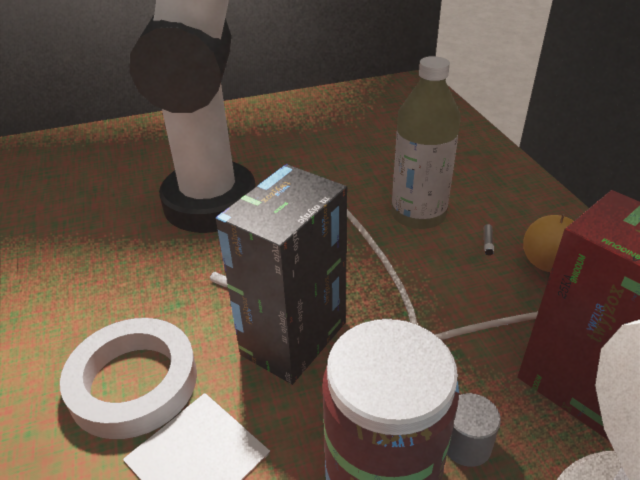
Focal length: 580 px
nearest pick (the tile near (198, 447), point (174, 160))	the tile near (198, 447)
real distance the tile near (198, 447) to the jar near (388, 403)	20.4 centimetres
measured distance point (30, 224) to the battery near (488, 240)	54.7 centimetres
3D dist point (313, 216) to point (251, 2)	55.9 centimetres
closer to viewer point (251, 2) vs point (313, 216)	point (313, 216)
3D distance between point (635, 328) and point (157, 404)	36.1 centimetres
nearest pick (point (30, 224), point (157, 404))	point (157, 404)
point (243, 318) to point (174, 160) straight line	25.0 centimetres
